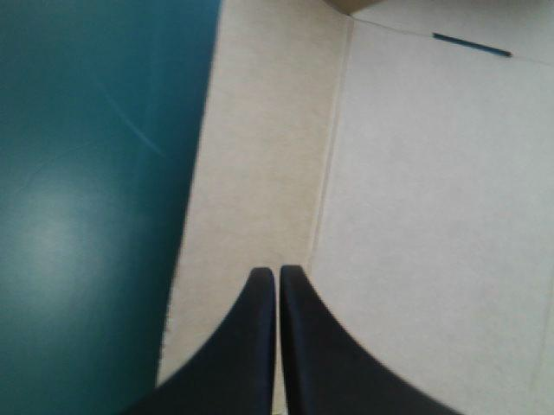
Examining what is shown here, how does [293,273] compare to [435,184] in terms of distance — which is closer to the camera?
[293,273]

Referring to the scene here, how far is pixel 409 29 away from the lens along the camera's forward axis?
0.31 meters

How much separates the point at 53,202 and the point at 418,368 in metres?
0.28

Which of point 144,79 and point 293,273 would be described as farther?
point 144,79

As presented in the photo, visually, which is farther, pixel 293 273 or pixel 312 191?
pixel 312 191

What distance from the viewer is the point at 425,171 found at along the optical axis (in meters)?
0.31

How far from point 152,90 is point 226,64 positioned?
0.05 metres

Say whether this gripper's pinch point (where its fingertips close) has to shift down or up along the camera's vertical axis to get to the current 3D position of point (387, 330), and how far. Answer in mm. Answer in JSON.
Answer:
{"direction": "down", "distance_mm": 71}

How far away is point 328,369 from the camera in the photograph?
0.229 feet

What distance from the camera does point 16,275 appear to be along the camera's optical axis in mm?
280

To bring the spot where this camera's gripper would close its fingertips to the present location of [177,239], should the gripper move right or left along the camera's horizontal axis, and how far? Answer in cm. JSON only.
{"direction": "left", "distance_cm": 6.7}

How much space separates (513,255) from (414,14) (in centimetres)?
18.8

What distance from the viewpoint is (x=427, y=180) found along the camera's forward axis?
30.9 centimetres

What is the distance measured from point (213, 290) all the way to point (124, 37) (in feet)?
0.59

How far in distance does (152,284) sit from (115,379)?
2.65 inches

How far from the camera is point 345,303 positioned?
0.30 metres

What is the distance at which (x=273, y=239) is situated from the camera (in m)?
0.30

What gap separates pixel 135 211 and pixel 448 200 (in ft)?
0.72

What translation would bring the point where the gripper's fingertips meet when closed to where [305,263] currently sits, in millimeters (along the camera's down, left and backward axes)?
(23, -21, -179)

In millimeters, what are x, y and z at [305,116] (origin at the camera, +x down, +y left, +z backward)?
(-49, -22, -299)

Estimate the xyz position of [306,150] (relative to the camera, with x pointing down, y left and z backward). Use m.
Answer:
(-0.025, -0.023, -0.299)

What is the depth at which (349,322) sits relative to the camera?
0.993 ft

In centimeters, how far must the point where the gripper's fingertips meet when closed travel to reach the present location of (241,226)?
17.5

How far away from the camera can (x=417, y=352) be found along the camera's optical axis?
307mm

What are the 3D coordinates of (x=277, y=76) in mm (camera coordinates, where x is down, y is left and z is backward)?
(-76, -3, -296)
